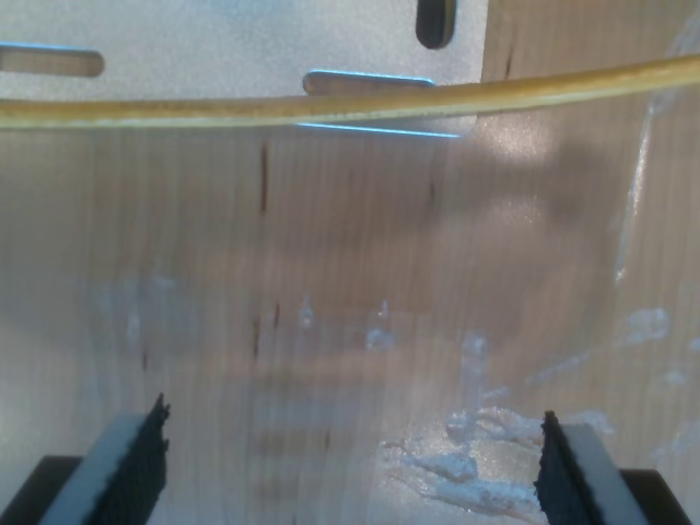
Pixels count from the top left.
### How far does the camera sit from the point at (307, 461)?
17.1 cm

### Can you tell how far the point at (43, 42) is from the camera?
14.7 cm

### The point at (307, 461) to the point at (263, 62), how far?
9.8 cm

